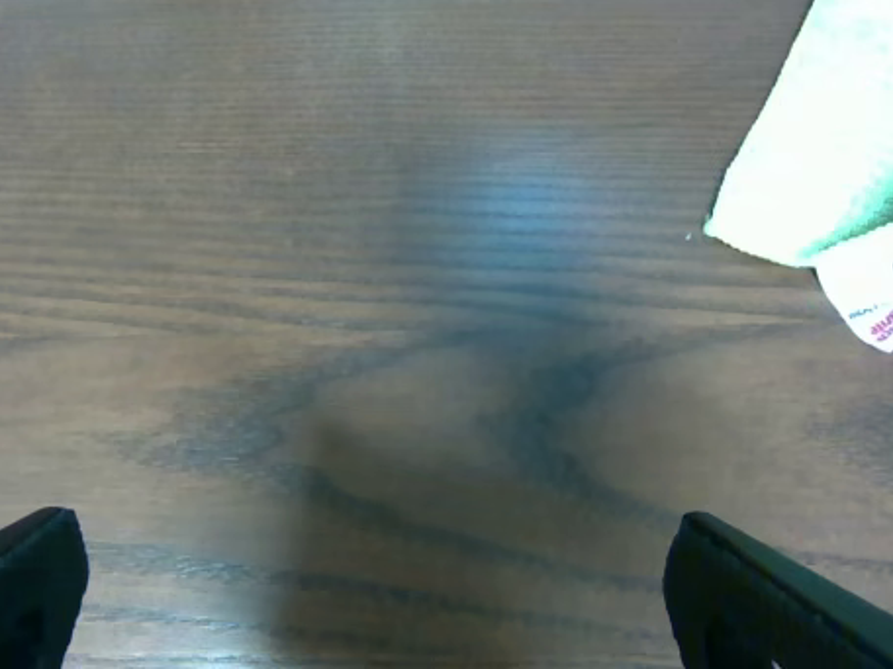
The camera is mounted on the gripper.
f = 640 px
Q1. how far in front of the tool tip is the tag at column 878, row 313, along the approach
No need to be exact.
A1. 12 centimetres

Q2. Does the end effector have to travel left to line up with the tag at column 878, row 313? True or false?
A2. false

